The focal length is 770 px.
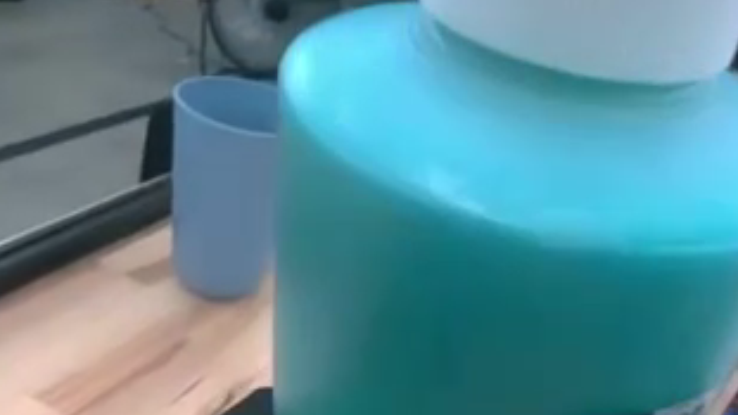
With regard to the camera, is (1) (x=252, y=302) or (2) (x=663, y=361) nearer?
(2) (x=663, y=361)

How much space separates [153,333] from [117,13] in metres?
3.637

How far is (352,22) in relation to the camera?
6.8 cm

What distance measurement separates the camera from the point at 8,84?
2786 mm

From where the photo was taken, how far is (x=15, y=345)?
0.411 metres

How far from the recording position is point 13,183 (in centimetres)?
221.1

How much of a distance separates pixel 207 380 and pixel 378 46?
38.4 centimetres

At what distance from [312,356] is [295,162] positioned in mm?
17

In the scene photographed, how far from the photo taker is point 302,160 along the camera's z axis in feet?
0.201

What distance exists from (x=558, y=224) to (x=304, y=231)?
0.021 m

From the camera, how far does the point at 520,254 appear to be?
0.173ft

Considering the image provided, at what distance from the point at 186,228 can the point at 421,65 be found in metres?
0.429

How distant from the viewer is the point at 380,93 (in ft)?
0.196

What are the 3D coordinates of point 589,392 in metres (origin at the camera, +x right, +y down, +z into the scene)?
(0.017, 0.014, 0.058)

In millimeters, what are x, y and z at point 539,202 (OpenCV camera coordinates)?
(12, 0, 53)

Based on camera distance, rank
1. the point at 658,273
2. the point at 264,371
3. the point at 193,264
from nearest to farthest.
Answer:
the point at 658,273
the point at 264,371
the point at 193,264

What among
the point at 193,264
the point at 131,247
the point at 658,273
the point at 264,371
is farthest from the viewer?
the point at 131,247

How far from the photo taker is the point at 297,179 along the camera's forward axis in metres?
0.063

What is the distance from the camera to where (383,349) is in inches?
2.38

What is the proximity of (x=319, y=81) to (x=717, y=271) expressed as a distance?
3.3cm

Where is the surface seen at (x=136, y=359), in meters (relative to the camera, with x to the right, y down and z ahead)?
(-0.129, 0.084, 0.424)

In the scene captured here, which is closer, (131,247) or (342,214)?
(342,214)
